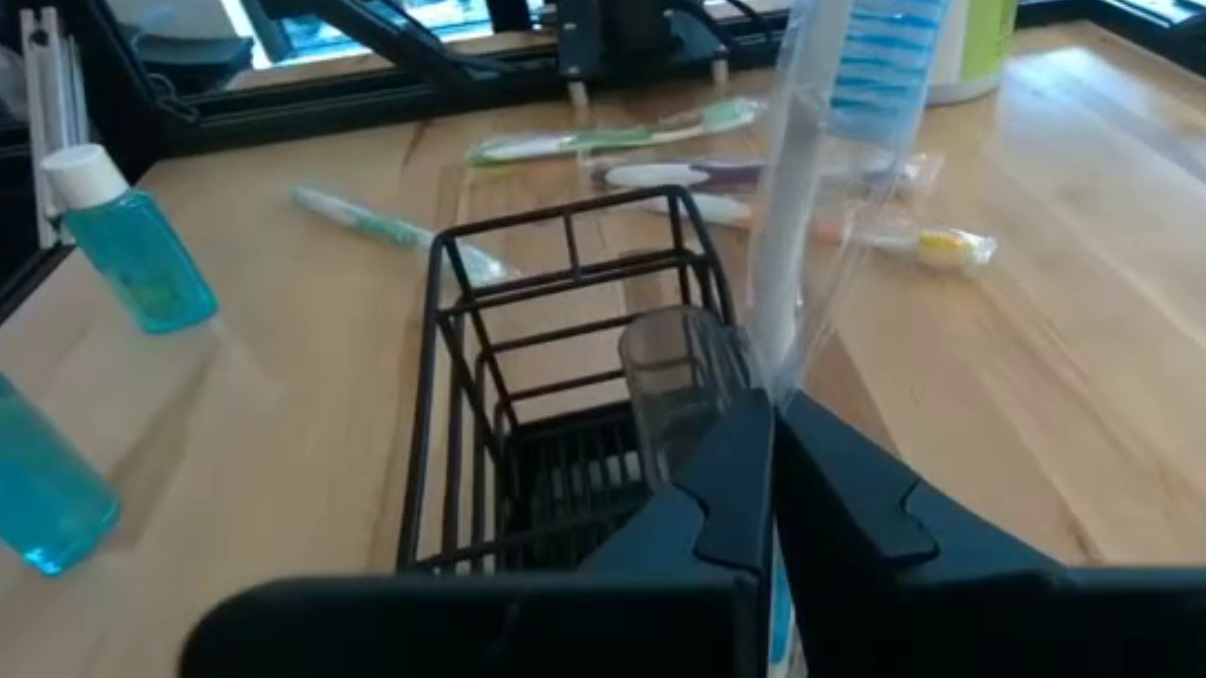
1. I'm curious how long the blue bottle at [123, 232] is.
3.7 inches.
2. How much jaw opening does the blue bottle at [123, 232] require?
1.5 inches.
